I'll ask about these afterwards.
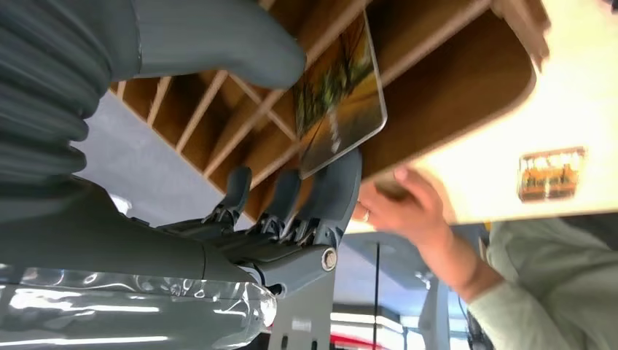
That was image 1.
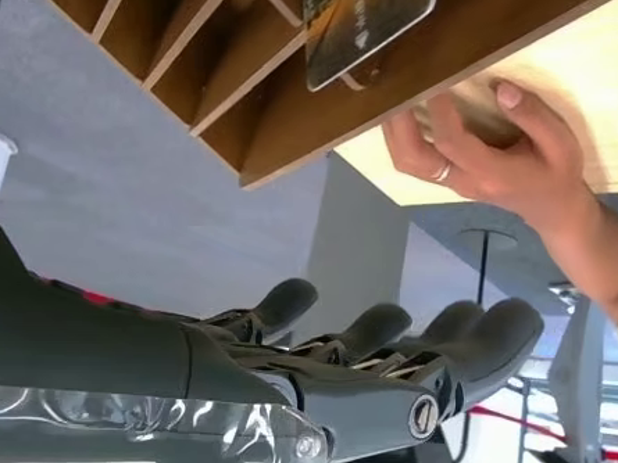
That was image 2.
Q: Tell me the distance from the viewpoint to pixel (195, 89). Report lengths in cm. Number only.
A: 27.1
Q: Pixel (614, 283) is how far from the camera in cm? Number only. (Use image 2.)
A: 47.9
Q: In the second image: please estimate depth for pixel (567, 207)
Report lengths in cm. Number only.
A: 43.5
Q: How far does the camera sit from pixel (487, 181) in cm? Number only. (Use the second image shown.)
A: 42.4
